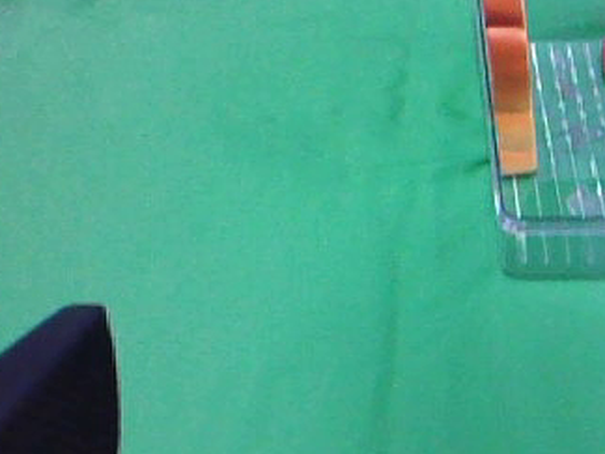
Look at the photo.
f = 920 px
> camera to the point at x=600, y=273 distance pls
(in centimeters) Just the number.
44.8
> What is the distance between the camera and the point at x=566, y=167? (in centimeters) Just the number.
49.2
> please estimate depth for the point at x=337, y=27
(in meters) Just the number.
0.574
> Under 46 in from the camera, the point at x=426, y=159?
yep
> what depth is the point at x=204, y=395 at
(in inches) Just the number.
17.0
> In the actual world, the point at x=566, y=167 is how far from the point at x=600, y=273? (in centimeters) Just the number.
7.1
